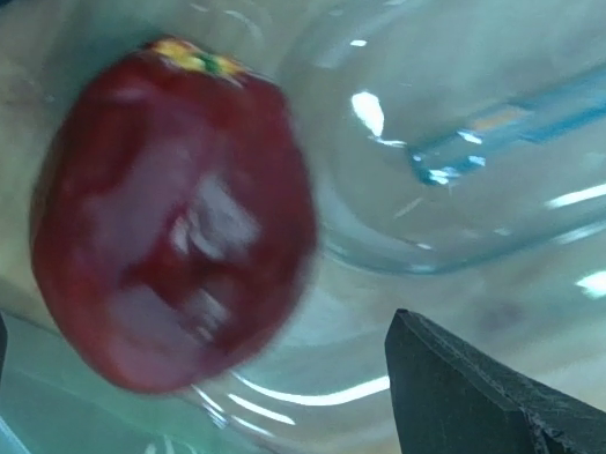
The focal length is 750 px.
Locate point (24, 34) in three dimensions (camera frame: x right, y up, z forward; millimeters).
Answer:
(-80, 56, 207)

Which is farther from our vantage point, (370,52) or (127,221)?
(370,52)

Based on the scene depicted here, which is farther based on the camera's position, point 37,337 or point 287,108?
point 37,337

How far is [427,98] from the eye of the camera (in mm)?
228

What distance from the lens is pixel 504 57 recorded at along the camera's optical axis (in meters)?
0.224

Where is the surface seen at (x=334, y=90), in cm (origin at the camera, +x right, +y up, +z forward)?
(0.9, 4.0, 22.5)

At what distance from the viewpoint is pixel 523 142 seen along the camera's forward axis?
23.8 cm

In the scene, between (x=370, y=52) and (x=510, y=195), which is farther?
(x=510, y=195)

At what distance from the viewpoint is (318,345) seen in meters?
0.270

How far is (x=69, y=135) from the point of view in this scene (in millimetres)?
195

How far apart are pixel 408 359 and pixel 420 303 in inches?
4.99

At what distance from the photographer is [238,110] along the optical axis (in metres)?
0.196

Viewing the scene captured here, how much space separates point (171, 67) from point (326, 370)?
131 mm

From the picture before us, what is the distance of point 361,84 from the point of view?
22.5cm

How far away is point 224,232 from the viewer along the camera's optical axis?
19.5 cm

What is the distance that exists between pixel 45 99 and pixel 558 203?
0.162 m

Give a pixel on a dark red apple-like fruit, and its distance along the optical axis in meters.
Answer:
[172,217], 0.188 meters

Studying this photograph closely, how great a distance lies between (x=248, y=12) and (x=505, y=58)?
2.95 inches
